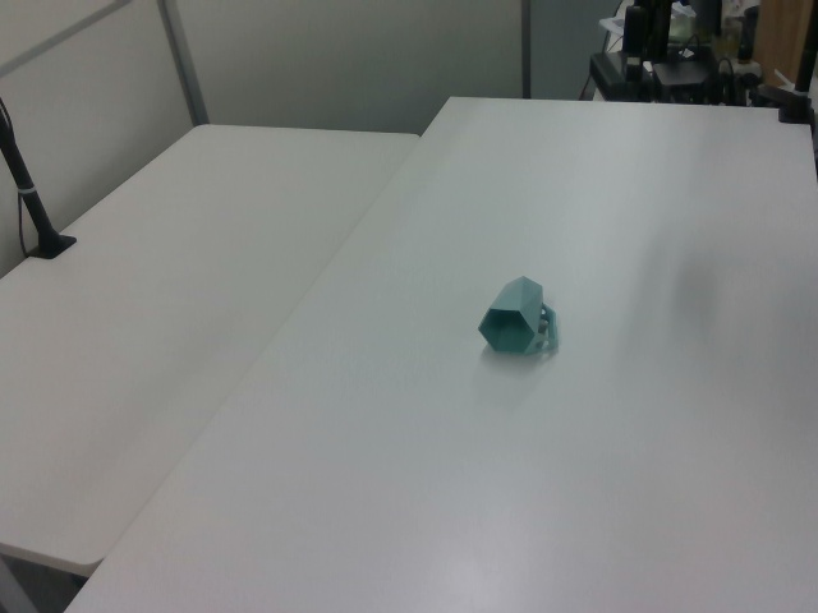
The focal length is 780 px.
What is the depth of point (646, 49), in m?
1.15
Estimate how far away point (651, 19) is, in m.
1.06
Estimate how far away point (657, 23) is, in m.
1.11
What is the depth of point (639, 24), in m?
1.03
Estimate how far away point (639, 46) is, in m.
1.04
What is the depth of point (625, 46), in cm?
104.9
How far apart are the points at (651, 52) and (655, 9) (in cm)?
10.1
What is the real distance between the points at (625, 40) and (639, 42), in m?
0.02
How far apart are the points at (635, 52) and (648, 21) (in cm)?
5.1
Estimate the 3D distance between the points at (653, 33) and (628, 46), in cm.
11.8
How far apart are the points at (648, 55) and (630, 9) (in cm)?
14.4
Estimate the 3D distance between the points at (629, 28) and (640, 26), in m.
0.01
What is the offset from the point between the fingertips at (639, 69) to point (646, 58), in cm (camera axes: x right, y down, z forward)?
1.8, -2.6, 3.0
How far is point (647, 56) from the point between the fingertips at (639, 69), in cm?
4.4
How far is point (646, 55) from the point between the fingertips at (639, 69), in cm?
4.4
